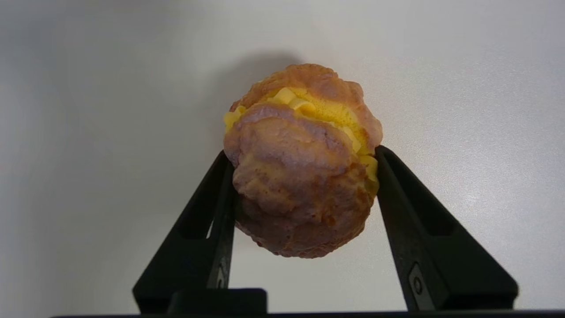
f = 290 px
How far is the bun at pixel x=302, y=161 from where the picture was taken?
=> Around 3.4 in.
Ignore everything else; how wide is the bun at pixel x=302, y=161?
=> Roughly 2.1 in.
